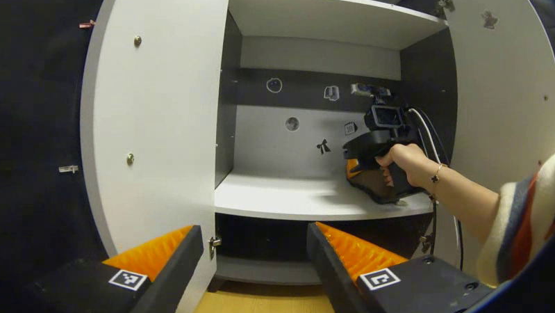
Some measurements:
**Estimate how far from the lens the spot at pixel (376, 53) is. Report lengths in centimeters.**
Estimated at 55.2 cm.

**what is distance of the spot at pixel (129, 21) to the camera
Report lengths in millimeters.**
About 103 mm.

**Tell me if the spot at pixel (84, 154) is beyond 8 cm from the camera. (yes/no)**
Yes

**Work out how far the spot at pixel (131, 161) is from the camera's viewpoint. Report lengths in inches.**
Estimated at 5.7 in.

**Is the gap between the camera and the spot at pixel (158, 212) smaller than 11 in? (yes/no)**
Yes

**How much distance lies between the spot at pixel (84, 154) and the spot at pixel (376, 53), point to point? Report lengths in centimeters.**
I'd say 70.8 cm.

